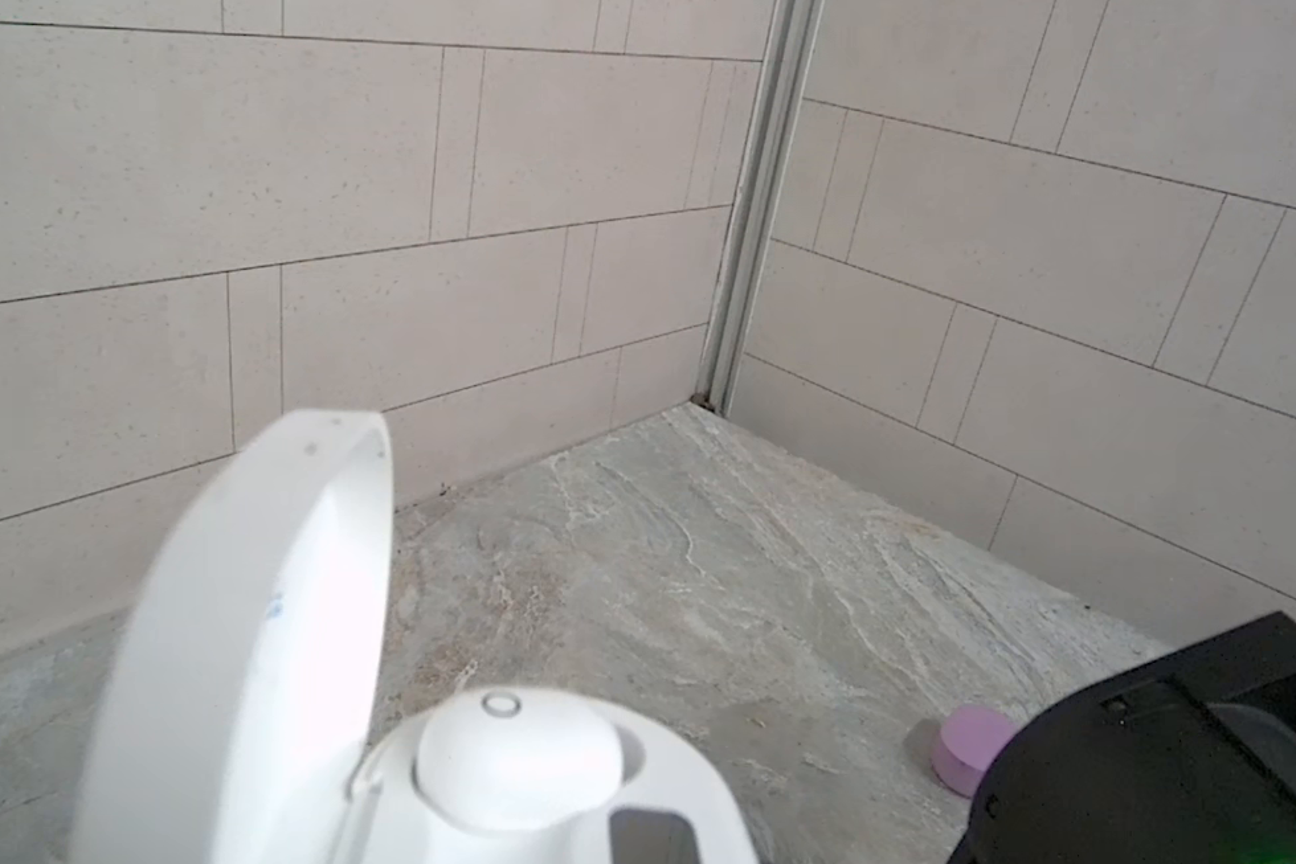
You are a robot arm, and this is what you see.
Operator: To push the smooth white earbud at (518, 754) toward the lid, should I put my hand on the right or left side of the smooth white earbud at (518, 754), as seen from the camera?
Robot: right
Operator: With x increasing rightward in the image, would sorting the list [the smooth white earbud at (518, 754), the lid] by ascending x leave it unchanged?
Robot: no
